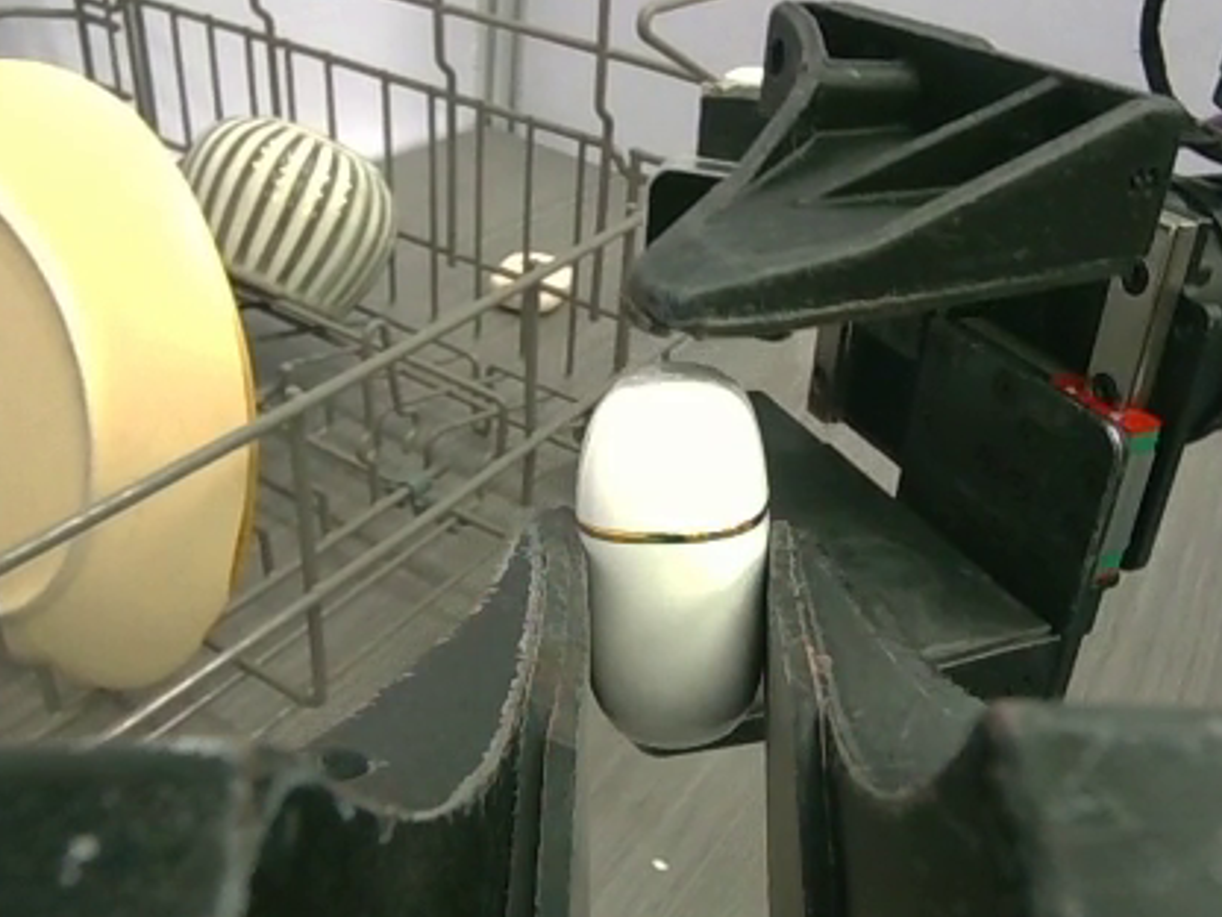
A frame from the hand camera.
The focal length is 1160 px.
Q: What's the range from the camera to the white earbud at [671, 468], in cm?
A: 12.7cm
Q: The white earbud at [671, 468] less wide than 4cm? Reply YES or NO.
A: YES
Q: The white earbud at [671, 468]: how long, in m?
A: 0.044m
